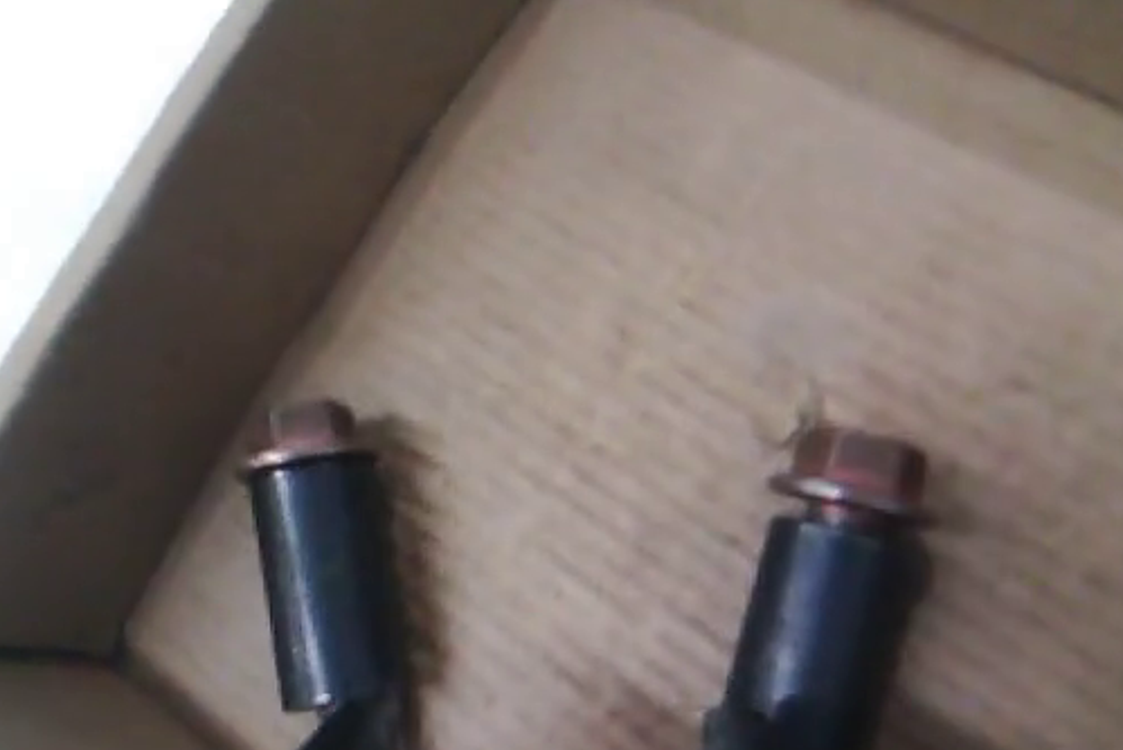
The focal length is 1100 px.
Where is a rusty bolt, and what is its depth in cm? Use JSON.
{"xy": [858, 469], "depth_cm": 13.7}
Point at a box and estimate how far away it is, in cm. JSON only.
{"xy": [575, 233], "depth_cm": 16.5}
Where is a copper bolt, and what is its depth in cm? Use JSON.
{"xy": [313, 429], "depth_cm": 15.7}
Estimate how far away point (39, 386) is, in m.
0.145
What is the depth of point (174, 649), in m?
0.174
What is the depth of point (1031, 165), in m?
0.146
